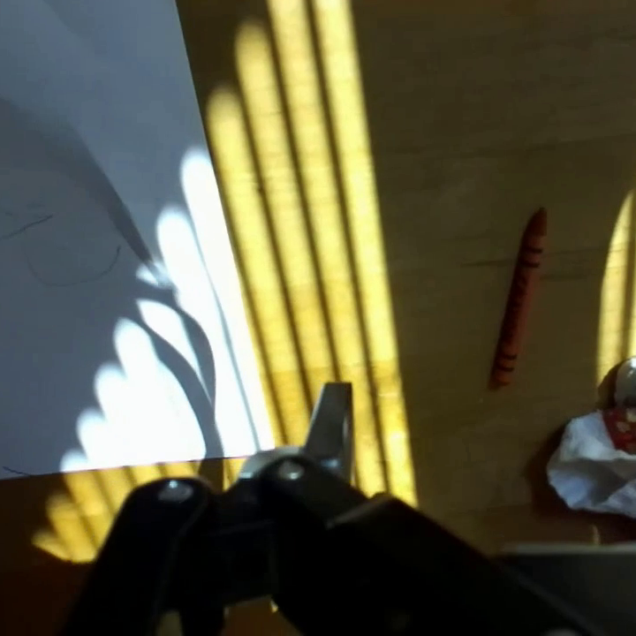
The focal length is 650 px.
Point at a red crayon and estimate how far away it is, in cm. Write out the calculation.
Location: (519, 301)
Opposite edges: (499, 388), (541, 207)
Apparent size = sqrt((541 - 499)**2 + (388 - 207)**2) = 186 px
Actual size ~ 8.8 cm
Distance from the camera = focal length * actual size / apparent size = 650 * 8.8 / 186 = 30.8 cm
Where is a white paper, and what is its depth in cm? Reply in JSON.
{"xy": [17, 203], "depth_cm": 25.5}
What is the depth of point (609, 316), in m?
0.30
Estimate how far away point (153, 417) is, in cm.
30.4
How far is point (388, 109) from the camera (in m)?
0.25
